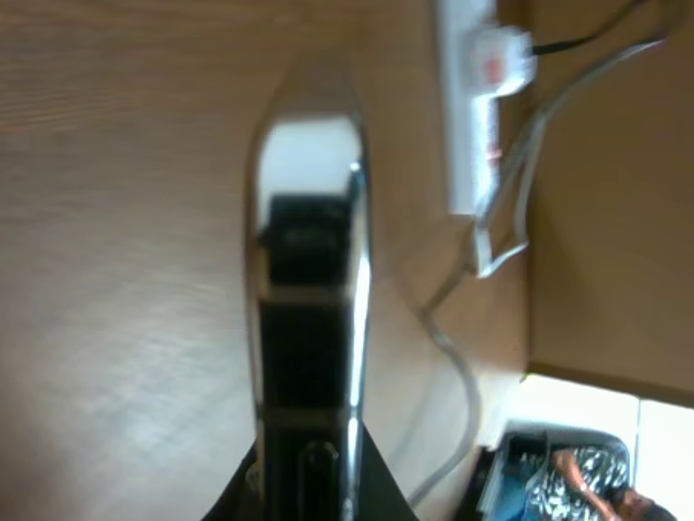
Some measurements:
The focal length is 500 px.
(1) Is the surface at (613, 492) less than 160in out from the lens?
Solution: yes
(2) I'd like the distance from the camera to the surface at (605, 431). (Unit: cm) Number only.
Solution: 219.2
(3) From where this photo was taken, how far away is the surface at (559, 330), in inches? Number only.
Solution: 34.8
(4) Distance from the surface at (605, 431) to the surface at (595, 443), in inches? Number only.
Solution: 4.3
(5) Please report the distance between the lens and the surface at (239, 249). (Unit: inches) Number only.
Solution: 8.4
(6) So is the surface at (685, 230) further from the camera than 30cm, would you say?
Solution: yes
